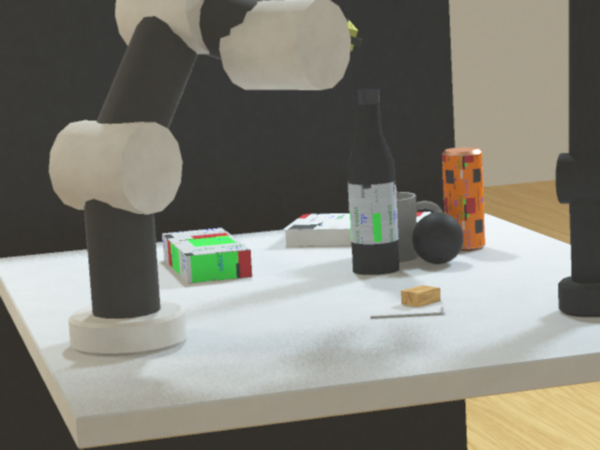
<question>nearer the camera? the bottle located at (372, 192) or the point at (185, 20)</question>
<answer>the point at (185, 20)</answer>
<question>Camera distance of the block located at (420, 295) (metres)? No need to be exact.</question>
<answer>approximately 1.9 m</answer>
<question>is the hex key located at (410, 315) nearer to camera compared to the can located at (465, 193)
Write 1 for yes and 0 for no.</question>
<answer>1</answer>
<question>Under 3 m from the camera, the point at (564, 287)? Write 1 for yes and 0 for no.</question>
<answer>1</answer>
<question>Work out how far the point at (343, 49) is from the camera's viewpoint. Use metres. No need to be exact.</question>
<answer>approximately 1.8 m</answer>
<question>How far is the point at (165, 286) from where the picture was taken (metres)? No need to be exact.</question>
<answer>approximately 2.1 m</answer>
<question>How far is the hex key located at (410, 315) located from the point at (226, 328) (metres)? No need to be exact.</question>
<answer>approximately 0.2 m</answer>
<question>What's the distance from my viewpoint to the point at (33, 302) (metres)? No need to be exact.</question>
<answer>approximately 2.1 m</answer>
